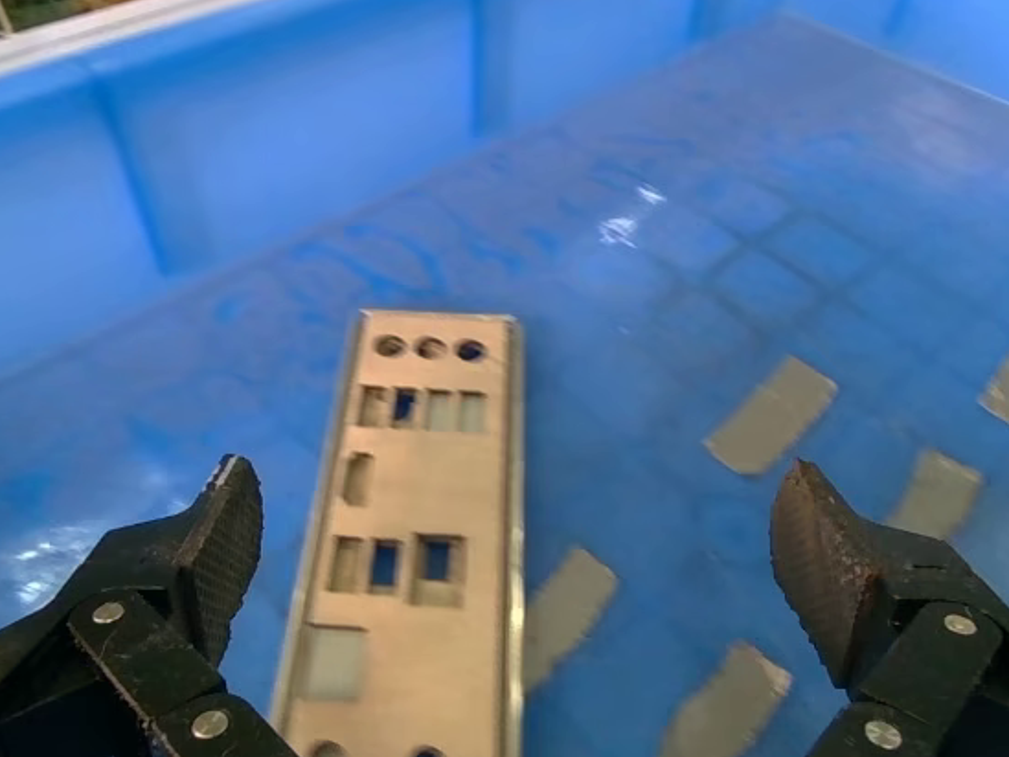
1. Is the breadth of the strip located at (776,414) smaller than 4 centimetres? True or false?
True.
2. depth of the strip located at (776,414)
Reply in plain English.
It's about 21.4 centimetres away.
